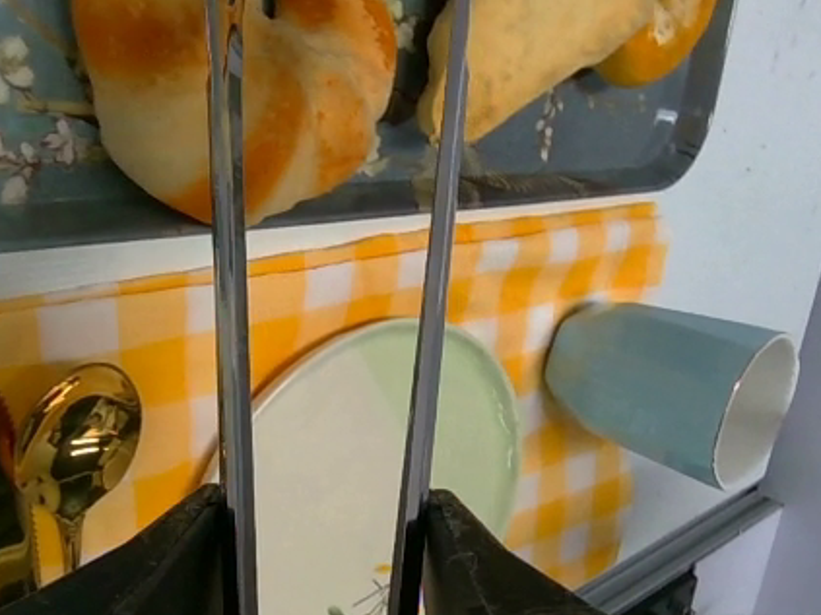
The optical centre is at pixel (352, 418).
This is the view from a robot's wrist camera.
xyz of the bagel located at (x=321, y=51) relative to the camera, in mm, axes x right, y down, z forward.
(-10, -115, 238)
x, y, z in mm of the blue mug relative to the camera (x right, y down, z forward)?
(162, -13, 362)
